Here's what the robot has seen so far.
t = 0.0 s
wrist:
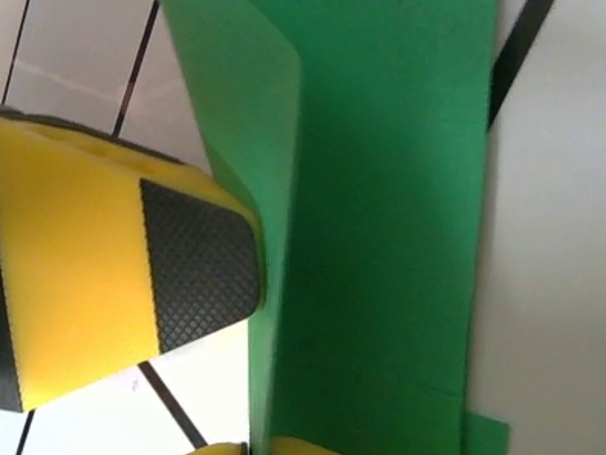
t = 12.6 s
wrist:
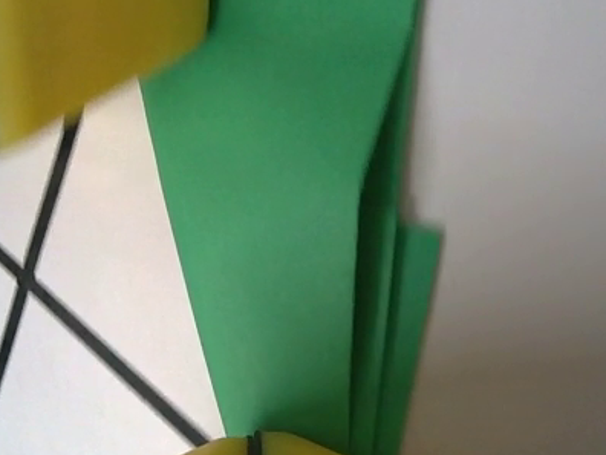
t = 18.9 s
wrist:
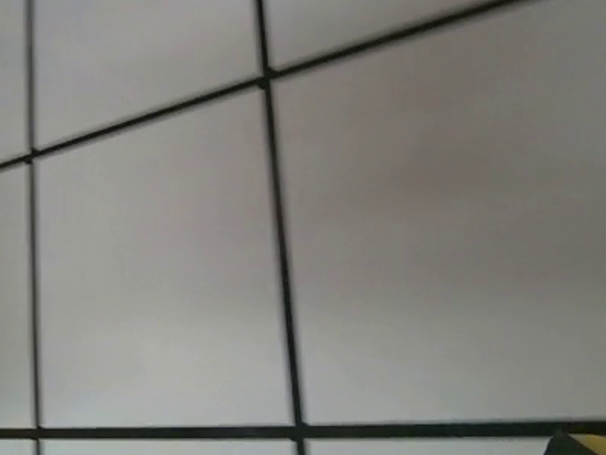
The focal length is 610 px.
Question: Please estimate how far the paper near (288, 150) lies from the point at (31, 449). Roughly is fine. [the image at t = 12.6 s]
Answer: 9cm.

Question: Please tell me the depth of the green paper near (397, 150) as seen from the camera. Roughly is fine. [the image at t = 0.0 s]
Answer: 9cm.

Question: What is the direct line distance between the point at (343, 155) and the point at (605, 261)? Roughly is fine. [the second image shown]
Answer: 3cm.

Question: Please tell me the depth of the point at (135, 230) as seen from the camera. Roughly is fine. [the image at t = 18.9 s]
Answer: 19cm.

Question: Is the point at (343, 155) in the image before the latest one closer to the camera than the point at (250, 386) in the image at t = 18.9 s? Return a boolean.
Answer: True

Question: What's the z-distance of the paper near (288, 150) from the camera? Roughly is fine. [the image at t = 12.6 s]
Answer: 8cm.

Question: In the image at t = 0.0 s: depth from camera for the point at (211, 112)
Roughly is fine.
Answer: 12cm.

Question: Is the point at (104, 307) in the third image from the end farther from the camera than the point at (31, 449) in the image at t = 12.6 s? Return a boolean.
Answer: False

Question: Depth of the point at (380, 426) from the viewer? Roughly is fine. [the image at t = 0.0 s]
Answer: 9cm.

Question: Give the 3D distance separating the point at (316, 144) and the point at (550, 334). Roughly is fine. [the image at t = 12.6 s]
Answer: 4cm.

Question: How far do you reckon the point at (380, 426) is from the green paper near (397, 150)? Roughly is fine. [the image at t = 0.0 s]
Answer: 4cm.

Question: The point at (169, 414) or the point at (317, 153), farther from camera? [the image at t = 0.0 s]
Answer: The point at (169, 414).

